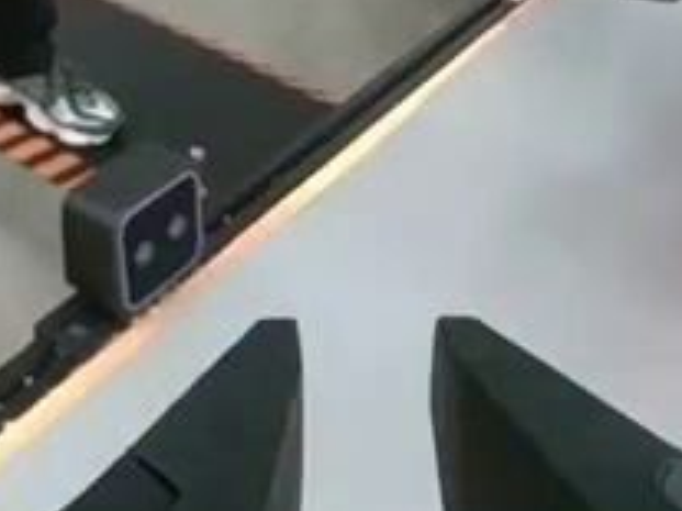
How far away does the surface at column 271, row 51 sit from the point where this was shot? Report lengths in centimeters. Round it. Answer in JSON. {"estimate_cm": 202}
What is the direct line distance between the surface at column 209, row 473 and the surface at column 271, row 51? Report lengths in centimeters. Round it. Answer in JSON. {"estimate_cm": 199}
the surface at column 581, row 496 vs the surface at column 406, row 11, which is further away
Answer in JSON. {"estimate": "surface at column 406, row 11"}
